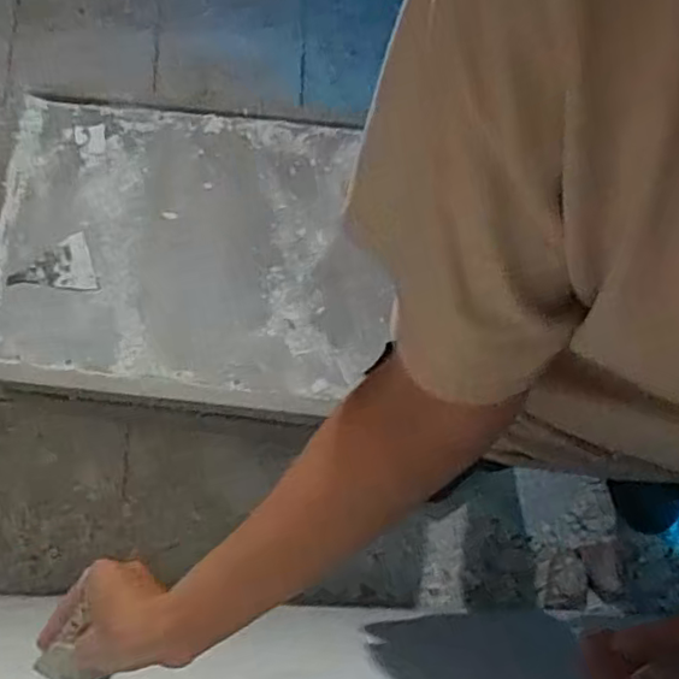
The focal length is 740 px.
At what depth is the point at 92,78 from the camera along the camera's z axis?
65.26 inches

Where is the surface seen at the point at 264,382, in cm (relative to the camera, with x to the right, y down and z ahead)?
(-10.3, 5.9, 101.0)

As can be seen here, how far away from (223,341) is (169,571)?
530 millimetres

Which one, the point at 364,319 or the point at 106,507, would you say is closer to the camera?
the point at 364,319

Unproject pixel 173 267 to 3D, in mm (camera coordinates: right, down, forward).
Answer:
(-236, -101, 1058)

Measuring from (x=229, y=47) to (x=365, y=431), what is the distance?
1.41 meters

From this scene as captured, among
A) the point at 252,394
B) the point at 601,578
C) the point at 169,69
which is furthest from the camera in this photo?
the point at 169,69

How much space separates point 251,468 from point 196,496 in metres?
0.11

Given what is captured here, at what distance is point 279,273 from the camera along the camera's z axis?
107.8 centimetres

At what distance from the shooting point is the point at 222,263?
107.2cm

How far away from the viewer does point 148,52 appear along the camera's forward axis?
1.67 metres

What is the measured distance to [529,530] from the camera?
1324 millimetres

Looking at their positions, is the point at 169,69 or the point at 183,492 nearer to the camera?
the point at 183,492

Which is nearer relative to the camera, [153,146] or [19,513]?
[153,146]

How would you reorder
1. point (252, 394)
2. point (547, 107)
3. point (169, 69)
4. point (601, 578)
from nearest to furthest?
point (547, 107)
point (252, 394)
point (601, 578)
point (169, 69)

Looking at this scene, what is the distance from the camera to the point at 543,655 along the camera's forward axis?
1.21 m

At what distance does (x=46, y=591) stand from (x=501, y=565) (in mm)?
816

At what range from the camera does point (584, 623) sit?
4.121 ft

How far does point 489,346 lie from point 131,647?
11.99 inches

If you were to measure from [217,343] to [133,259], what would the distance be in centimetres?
17.4

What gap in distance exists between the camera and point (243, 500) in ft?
4.53

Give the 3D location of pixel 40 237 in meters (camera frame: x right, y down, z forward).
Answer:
(-0.433, -0.147, 1.077)

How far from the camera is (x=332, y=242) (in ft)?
3.56
